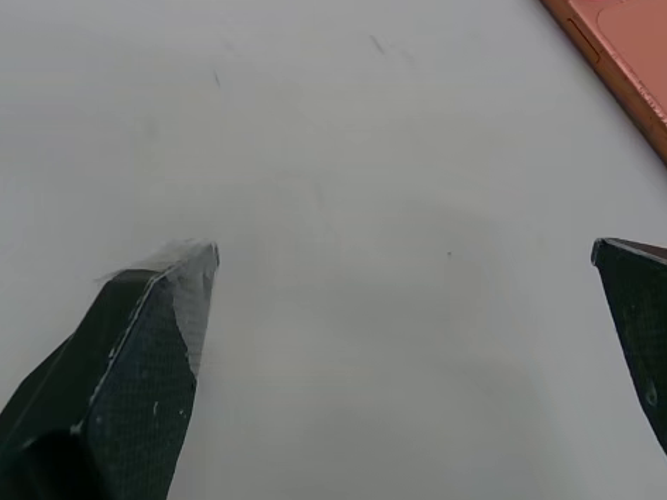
How much further from the lens than the surface at (643, 321) is the surface at (623, 164)?
(a) 0.581 metres
(b) 0.284 metres
(c) 0.139 metres
(d) 0.068 metres
(d)
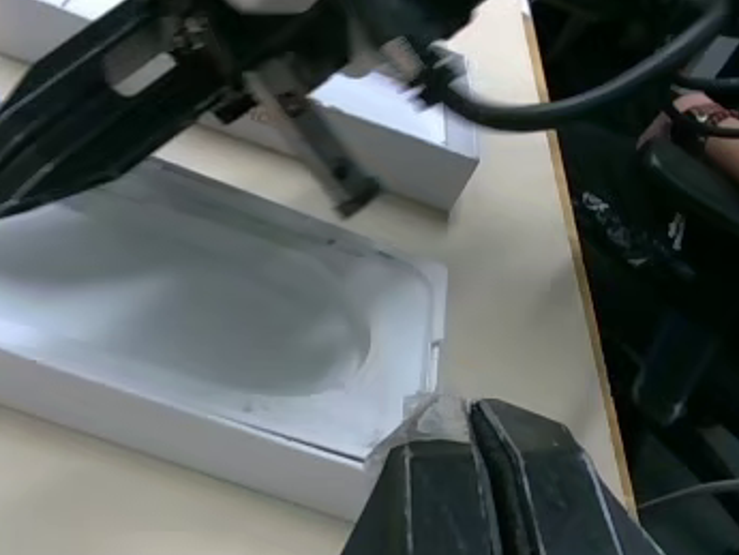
How much further from the lens than the surface at (20, 506) is the surface at (298, 251)?
(a) 0.094 metres
(b) 0.186 metres
(a)
